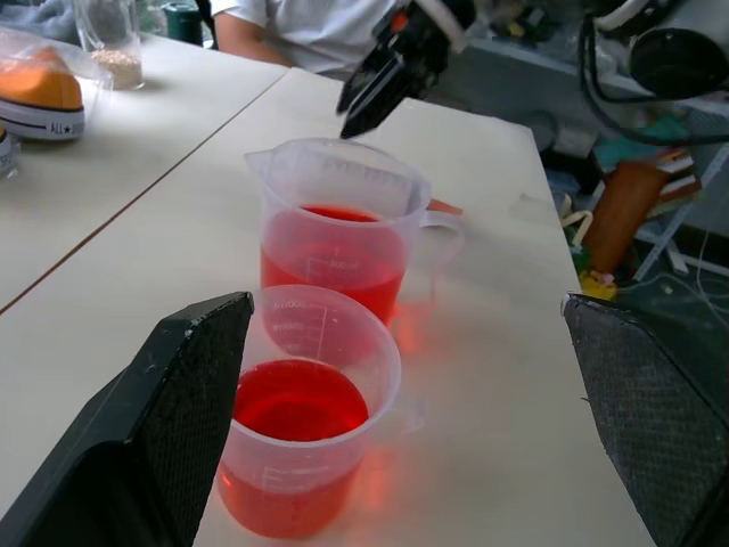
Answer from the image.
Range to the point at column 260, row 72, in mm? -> 644 mm
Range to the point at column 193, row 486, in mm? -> 69 mm
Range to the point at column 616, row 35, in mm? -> 288 mm
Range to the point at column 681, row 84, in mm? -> 269 mm
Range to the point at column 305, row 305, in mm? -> 192 mm
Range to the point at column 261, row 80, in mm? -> 616 mm
